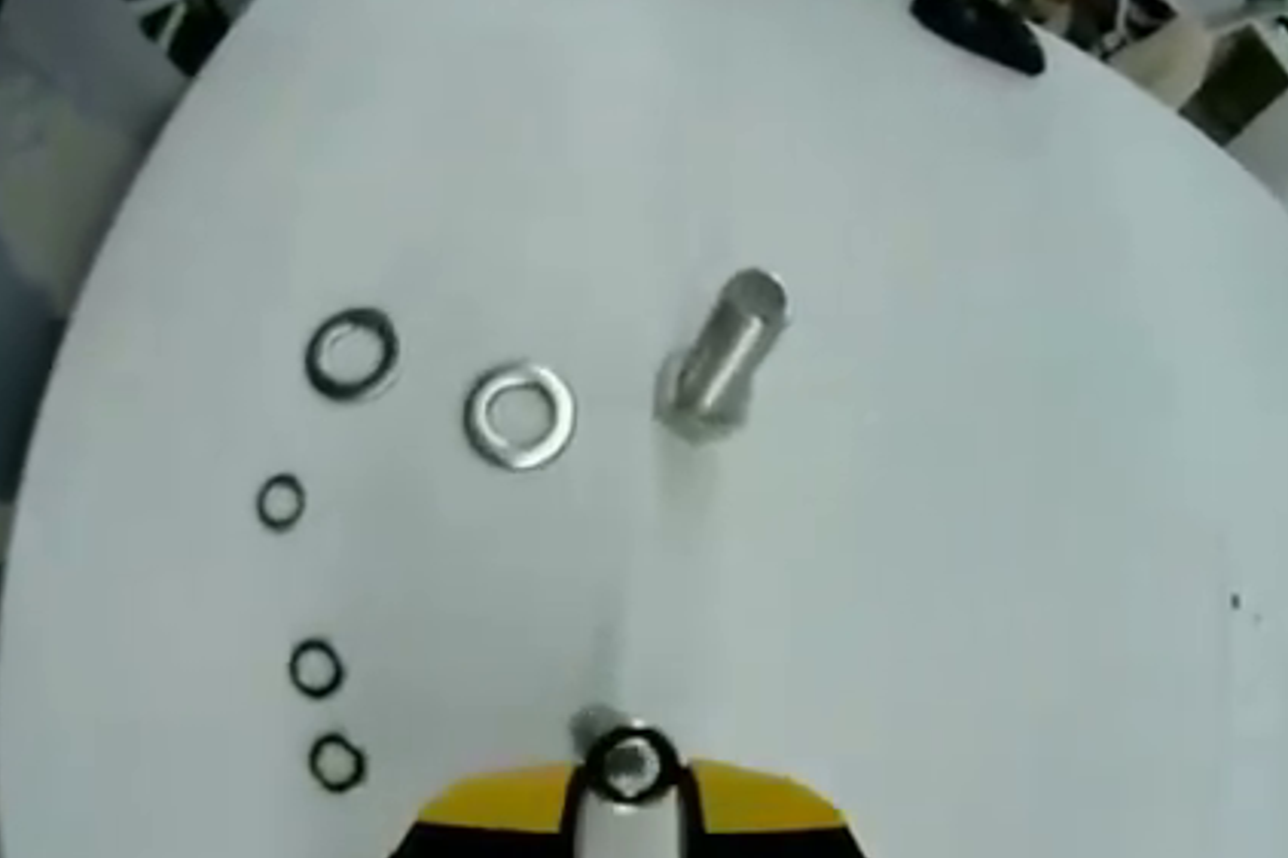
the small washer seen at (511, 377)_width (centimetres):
3.5
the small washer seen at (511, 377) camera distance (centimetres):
21.0
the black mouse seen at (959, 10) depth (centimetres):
29.6
